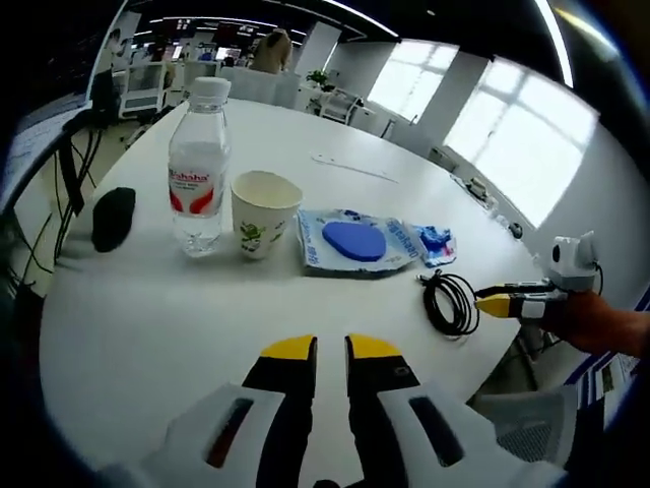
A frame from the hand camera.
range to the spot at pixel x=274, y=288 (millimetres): 216
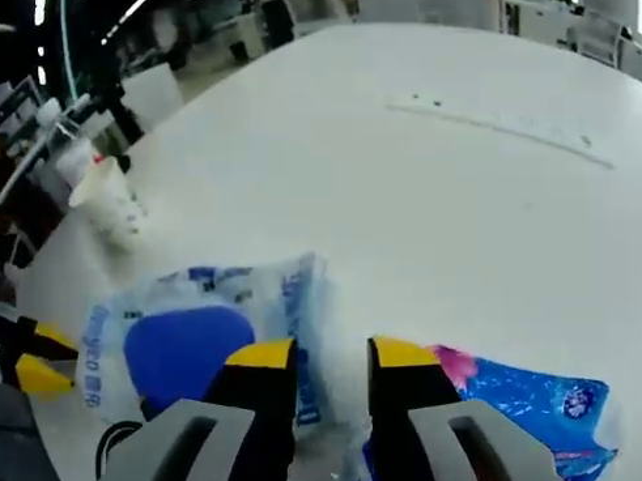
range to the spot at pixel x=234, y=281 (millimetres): 177
